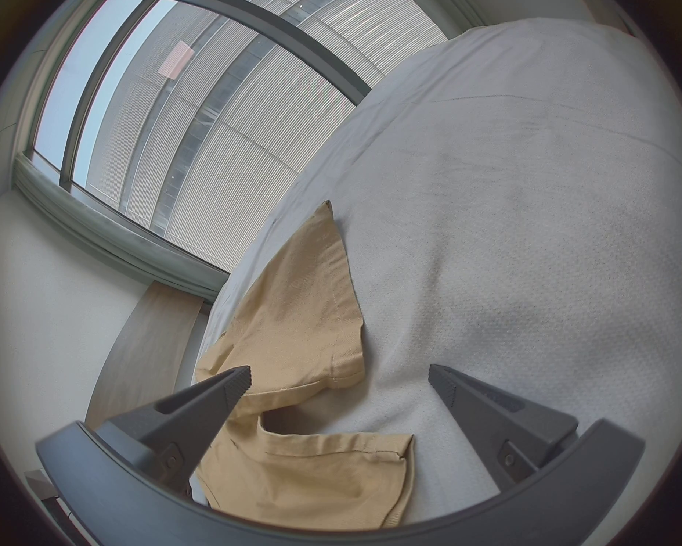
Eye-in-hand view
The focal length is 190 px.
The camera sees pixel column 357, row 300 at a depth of 15.0 centimeters.
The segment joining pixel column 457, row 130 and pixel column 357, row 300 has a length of 19.4 centimeters.
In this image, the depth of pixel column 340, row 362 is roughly 11.0 centimeters.
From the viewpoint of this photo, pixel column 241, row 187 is 93.1 centimeters away.
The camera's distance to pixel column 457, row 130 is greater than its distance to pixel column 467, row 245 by 4.6 centimeters.
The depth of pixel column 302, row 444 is 9.4 centimeters.
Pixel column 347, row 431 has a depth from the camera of 10.2 centimeters.
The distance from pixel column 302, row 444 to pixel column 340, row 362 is 6.1 centimeters.
